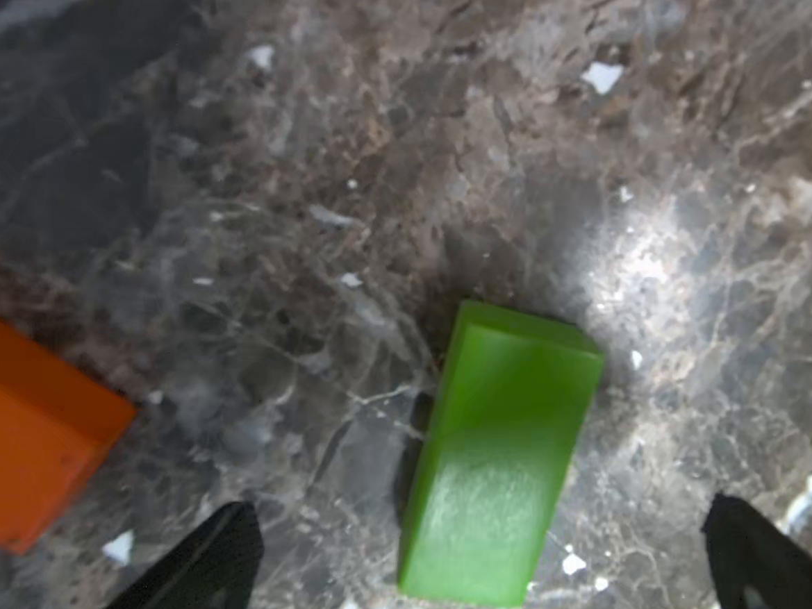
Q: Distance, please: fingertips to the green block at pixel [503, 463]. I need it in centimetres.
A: 1.1 cm
